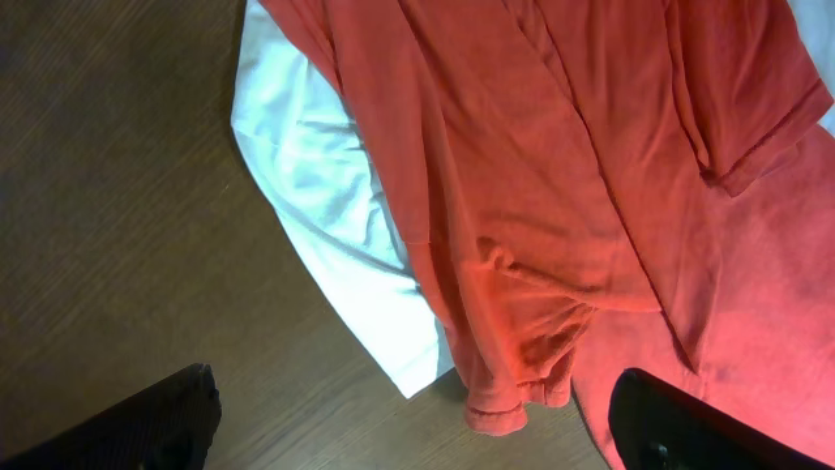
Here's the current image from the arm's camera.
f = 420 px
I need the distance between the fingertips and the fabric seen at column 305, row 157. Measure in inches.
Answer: about 7.8 inches
